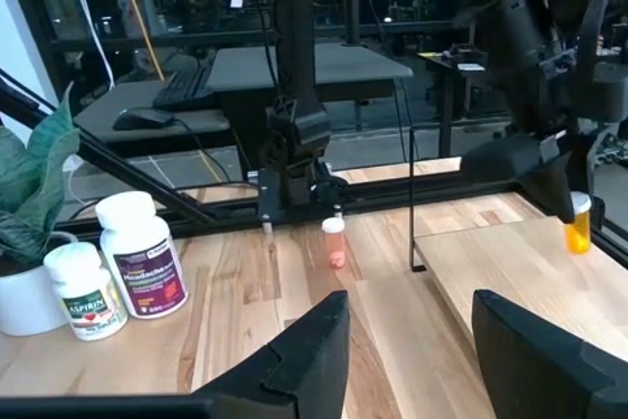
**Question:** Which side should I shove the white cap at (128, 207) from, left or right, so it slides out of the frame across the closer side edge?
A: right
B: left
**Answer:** A

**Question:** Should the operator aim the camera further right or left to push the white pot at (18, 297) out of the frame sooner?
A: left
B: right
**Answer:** B

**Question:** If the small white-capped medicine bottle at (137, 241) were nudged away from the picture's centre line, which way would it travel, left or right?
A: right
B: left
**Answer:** B

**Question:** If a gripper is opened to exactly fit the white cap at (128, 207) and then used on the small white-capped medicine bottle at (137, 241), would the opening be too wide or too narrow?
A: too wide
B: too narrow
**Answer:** B

